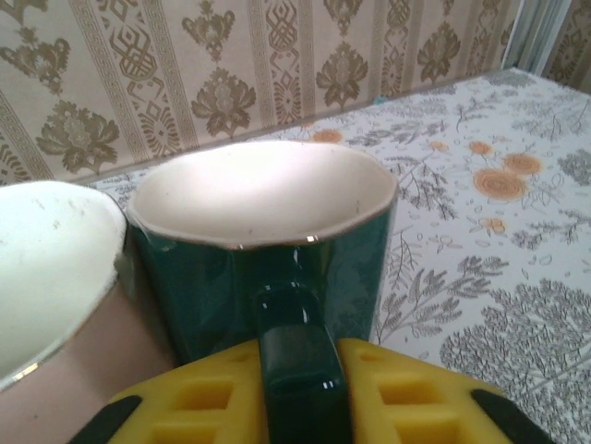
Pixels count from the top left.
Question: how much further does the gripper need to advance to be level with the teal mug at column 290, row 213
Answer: About 5.8 cm, forward only.

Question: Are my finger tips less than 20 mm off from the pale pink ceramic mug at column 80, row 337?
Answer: no

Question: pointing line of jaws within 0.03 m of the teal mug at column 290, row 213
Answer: yes

